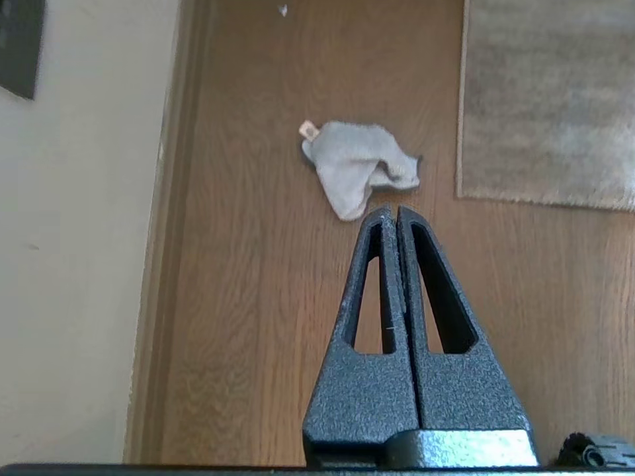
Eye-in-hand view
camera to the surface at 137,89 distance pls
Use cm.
53 centimeters
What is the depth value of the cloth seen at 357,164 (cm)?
60 centimeters
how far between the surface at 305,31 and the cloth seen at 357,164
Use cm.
24 centimeters
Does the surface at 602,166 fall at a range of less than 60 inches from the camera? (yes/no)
yes
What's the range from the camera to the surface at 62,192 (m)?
0.41 meters
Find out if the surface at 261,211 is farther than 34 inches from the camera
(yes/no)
no
